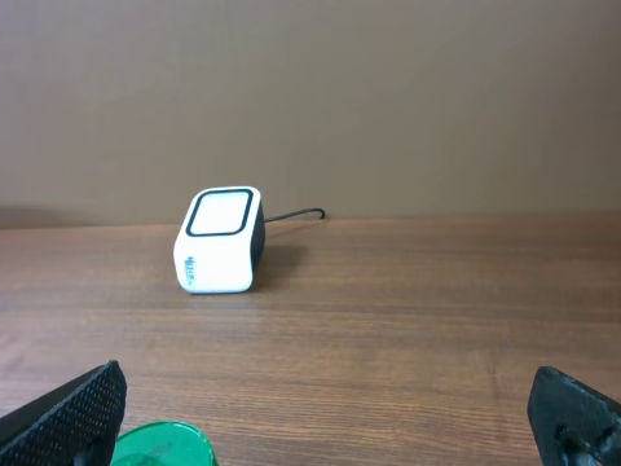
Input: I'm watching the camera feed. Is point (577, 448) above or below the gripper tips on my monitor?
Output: Point (577, 448) appears below the gripper tips in the image.
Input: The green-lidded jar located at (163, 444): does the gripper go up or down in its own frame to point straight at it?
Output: Shift down.
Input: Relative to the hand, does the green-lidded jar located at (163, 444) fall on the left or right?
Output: Left!
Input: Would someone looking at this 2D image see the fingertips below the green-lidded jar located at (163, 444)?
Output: No.
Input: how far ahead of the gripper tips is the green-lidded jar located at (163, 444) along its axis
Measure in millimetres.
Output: 73 mm in the pointing direction.
